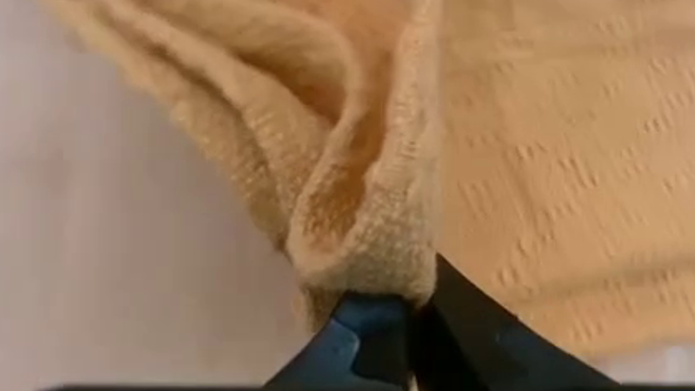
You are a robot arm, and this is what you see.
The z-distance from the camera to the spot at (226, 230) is 9 in.
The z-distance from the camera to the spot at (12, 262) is 8 in.
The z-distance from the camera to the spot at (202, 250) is 8 in.
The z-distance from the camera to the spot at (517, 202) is 9 in.
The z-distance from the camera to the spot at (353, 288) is 4 in.
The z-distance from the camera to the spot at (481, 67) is 9 in.
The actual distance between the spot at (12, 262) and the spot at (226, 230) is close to 3 in.
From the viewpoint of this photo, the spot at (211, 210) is 9 in away.
